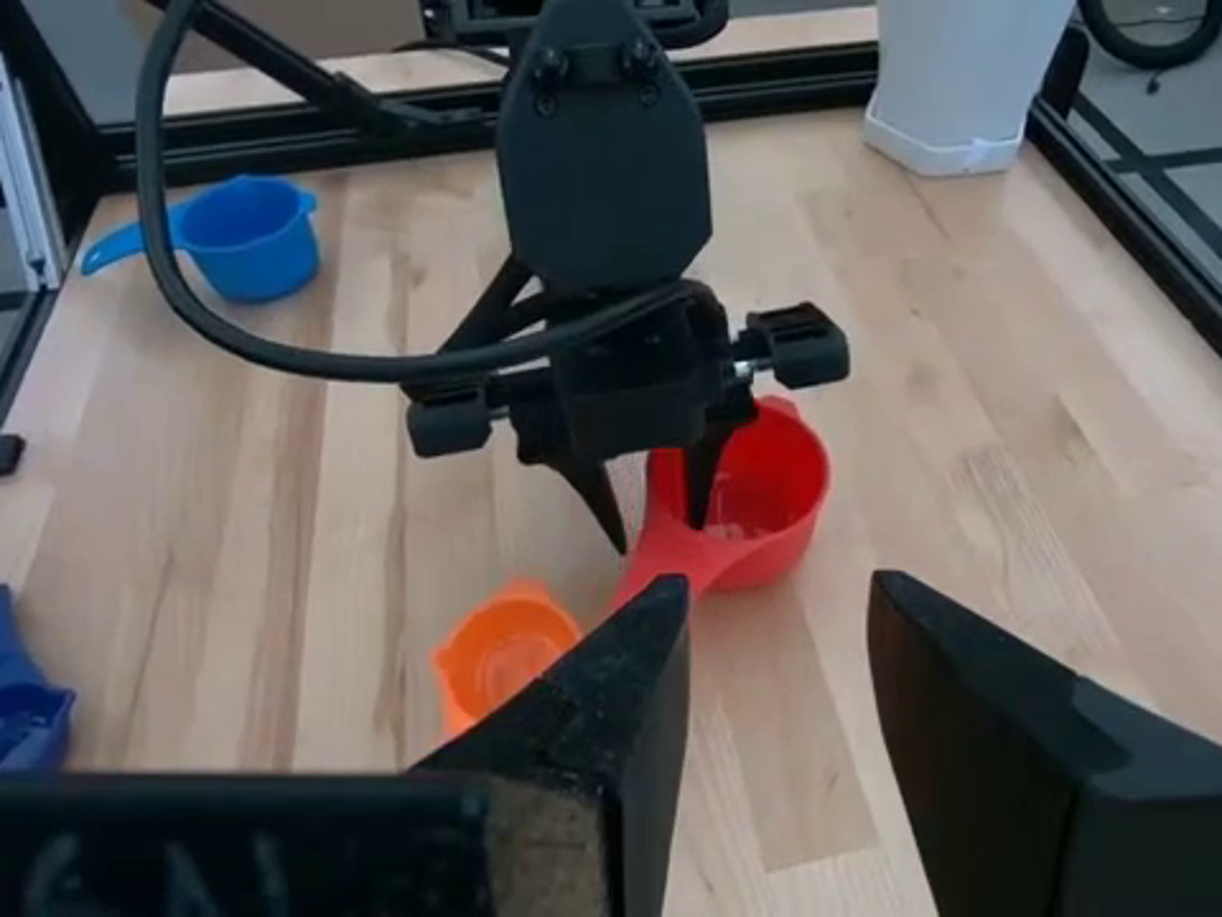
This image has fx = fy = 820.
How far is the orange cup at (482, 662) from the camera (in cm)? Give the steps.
Actual span ~ 5.9 cm
Endpoints: (442, 695), (554, 603)
Span in pixels = sqrt((554 - 442)**2 + (695 - 603)**2) = 145 px
Depth = focal length * actual span / span in pixels = 820 * 5.9 / 145 = 33.4 cm
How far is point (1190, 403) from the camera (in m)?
0.479
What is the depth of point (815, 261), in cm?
56.0
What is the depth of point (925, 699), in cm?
8.4
